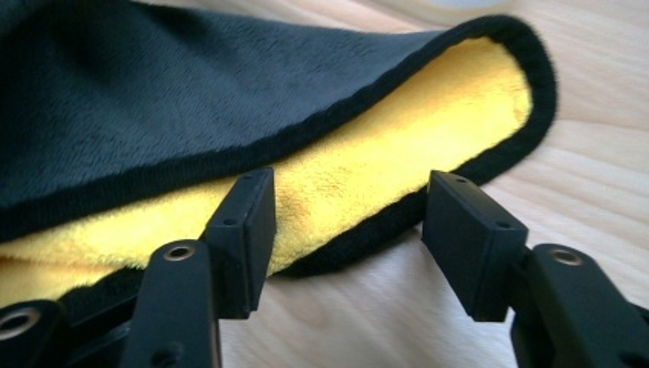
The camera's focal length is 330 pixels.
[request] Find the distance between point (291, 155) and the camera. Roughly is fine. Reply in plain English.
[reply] Looking through the camera, point (291, 155) is about 11 cm away.
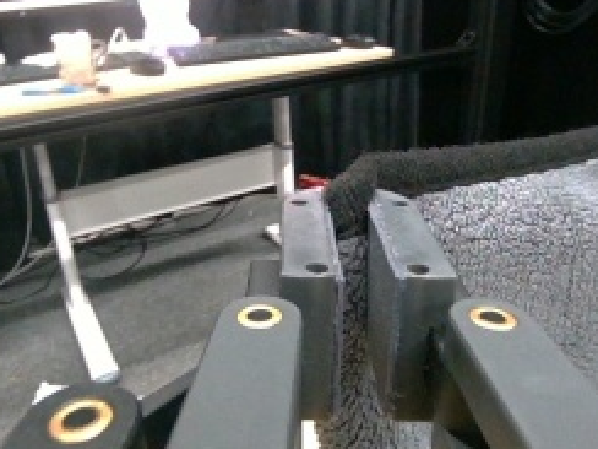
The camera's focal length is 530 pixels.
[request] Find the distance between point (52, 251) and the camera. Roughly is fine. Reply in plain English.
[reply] Looking through the camera, point (52, 251) is about 185 cm away.
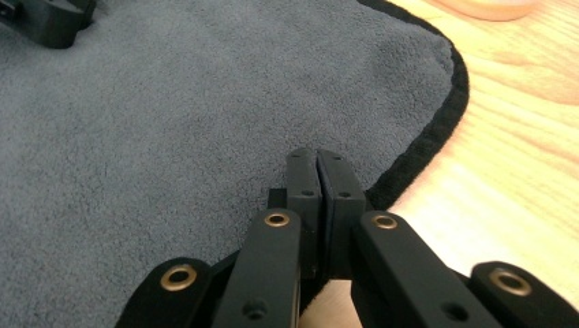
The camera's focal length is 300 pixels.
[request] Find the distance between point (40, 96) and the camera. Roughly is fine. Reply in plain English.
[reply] Looking through the camera, point (40, 96) is about 12 cm away.
